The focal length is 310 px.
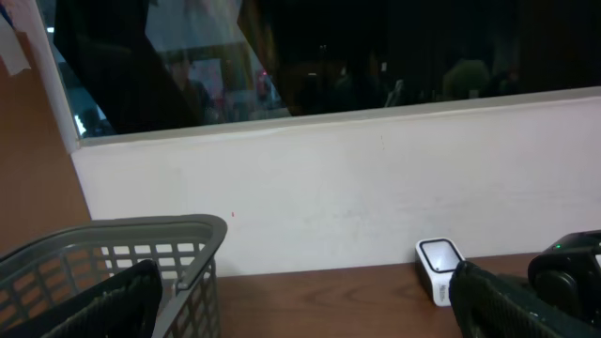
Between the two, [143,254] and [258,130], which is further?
[258,130]

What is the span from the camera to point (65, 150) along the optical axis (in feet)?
2.184

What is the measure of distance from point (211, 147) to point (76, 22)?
38.9 cm

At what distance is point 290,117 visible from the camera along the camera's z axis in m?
0.692

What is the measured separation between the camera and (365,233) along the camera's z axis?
724mm

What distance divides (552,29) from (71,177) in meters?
1.083

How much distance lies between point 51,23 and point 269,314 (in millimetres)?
769

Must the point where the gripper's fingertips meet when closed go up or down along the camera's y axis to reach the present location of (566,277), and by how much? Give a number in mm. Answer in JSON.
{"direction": "down", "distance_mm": 65}

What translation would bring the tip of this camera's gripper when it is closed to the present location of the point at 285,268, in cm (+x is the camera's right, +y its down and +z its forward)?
(-4.0, 21.3, 65.9)

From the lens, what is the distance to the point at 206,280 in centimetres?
37.5

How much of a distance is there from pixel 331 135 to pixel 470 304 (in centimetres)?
59.0

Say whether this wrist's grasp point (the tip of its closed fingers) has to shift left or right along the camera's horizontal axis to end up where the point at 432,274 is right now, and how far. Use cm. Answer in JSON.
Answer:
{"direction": "right", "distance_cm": 25.5}

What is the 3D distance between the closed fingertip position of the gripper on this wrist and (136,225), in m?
0.438

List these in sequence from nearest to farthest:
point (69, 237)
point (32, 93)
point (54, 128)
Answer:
point (69, 237) → point (32, 93) → point (54, 128)

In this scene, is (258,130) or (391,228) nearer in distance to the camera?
(258,130)

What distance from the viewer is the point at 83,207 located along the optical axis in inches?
27.48

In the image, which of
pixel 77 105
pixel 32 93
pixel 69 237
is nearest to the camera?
pixel 69 237

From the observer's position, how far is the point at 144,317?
0.294ft

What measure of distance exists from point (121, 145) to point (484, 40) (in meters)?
0.819

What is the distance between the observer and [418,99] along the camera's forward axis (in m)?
0.675

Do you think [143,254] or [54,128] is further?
[54,128]

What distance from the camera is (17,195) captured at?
0.549 metres

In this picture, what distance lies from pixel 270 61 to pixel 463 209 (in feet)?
1.811

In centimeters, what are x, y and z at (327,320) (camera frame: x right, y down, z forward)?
(4.8, 29.6, 59.4)

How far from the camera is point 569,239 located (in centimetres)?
30.2

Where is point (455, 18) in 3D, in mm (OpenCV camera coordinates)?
(318, -314, 626)

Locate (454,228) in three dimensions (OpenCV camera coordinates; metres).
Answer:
(0.360, 0.140, 0.718)
